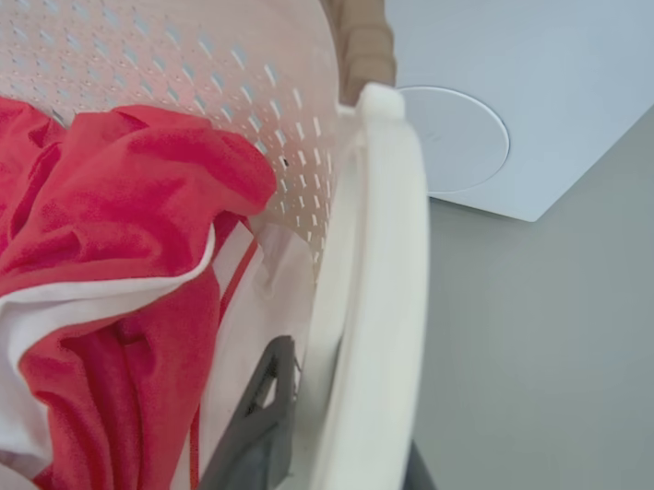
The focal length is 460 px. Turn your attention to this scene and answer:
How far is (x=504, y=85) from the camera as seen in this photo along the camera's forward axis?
257 millimetres

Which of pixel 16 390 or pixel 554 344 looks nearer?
pixel 16 390

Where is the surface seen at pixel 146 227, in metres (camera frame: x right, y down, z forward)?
(-0.060, -0.006, 0.149)

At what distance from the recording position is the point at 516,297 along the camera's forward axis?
1.212 feet

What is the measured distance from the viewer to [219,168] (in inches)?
6.43

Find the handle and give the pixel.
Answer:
(381, 261)

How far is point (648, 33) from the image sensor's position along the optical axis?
20.7 centimetres

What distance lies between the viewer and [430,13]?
0.744ft

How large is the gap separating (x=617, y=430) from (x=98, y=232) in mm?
378

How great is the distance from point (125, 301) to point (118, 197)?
0.034 m

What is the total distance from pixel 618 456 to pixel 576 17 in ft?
0.999

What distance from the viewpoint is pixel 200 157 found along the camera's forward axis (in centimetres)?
16.0

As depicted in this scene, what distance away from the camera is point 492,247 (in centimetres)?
38.3

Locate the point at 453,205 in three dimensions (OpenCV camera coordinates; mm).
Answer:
(108, -32, 394)

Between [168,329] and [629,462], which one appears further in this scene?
[629,462]

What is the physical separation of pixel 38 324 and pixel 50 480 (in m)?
0.052

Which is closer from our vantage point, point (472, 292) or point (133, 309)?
point (133, 309)

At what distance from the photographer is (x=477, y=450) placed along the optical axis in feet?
1.079
